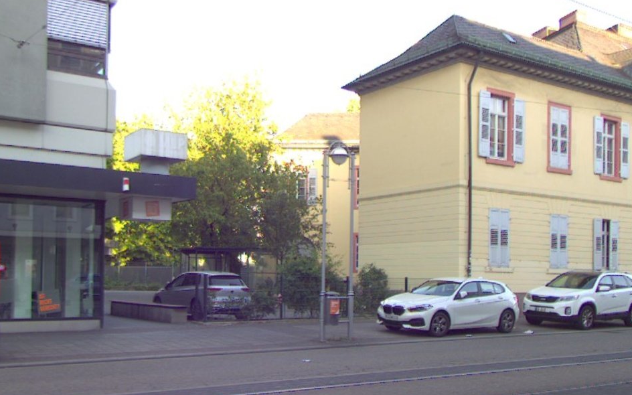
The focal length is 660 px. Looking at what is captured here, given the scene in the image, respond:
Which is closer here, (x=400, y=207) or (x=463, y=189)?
(x=463, y=189)

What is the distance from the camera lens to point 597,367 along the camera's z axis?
1022 cm

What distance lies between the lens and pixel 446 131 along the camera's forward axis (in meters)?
24.4

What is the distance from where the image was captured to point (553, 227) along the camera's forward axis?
27054 mm

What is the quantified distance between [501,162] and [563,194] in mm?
3833

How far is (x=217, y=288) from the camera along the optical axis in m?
19.0

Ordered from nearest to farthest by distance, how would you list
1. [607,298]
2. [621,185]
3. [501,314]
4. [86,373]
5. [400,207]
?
[86,373] → [501,314] → [607,298] → [400,207] → [621,185]

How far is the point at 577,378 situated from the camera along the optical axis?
9.10 m

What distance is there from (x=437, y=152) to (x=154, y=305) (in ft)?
38.4

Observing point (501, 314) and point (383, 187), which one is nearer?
point (501, 314)

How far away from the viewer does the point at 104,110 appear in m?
16.5

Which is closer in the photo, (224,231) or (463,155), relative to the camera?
(463,155)

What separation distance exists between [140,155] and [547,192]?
17330 millimetres

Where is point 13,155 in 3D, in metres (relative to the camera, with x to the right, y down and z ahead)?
(-7.20, -0.98, 15.10)

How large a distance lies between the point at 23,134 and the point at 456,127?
14781mm

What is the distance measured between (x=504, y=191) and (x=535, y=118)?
333cm

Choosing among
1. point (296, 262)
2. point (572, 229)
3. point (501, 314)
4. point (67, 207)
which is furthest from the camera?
point (572, 229)

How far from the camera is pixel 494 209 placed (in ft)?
81.9

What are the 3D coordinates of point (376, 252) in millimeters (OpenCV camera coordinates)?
(2372, 2115, 26696)

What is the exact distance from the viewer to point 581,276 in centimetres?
2347

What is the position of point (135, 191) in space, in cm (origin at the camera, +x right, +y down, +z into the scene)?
(-431, -14, 1545)

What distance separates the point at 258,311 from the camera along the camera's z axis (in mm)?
19273

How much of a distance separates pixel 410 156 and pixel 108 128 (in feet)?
41.7
